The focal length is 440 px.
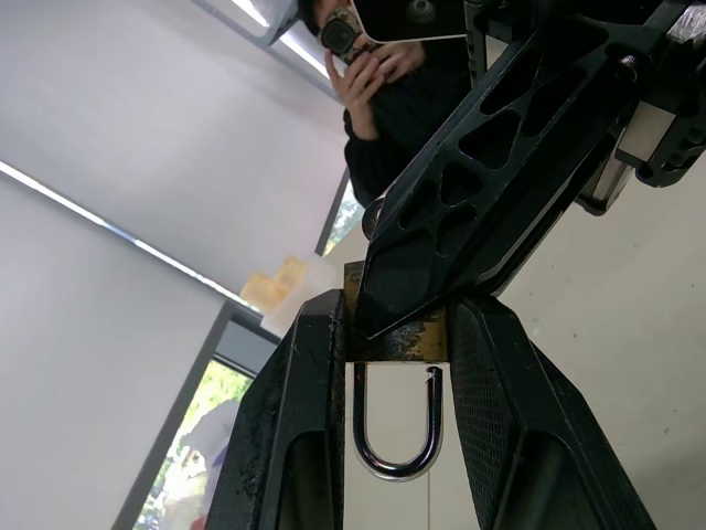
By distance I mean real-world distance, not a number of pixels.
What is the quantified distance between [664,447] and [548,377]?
0.161m

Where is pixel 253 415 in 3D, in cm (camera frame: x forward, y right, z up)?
(6.4, -1.5, -2.2)

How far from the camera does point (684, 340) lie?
7.87 inches

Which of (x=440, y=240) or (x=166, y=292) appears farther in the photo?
(x=166, y=292)

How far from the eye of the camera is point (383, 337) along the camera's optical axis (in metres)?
0.095

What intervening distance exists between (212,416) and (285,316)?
0.231 metres

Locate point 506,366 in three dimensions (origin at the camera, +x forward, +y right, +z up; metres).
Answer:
(0.067, 0.024, -0.015)

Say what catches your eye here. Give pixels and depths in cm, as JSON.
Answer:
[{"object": "brass padlock", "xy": [403, 342], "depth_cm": 9.4}, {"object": "person", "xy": [375, 66], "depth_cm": 76.4}]

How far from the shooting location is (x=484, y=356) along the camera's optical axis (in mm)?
72

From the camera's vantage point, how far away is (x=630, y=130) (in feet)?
0.315

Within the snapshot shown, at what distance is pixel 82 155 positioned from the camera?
92.4 centimetres

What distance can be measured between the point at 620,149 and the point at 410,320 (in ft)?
0.211

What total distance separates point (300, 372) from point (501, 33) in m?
0.097

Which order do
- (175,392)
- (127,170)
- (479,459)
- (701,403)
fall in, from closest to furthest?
(479,459) → (701,403) → (175,392) → (127,170)

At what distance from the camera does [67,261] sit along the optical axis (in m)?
0.814

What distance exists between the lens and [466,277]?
87 millimetres

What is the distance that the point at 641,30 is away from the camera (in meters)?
0.082

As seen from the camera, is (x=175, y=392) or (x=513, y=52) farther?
(x=175, y=392)
